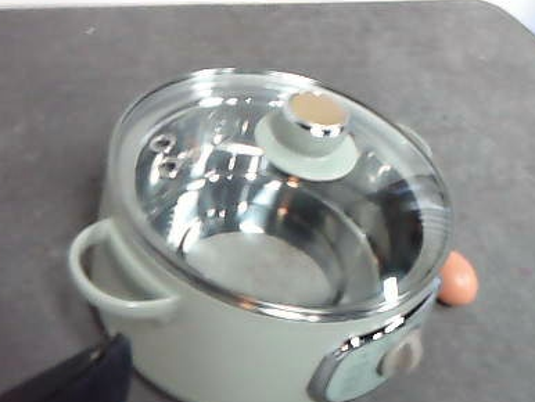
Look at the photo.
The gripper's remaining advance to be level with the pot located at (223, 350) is 20 cm.
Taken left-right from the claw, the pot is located 7 cm left.
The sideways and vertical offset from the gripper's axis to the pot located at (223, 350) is 7 cm left and 13 cm down.
